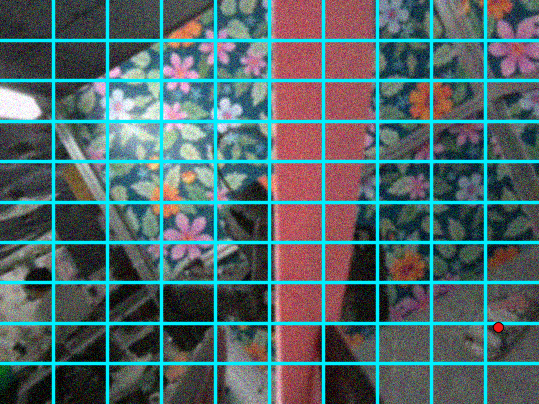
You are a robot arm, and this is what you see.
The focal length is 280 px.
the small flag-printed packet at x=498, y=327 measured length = 6.6 inches
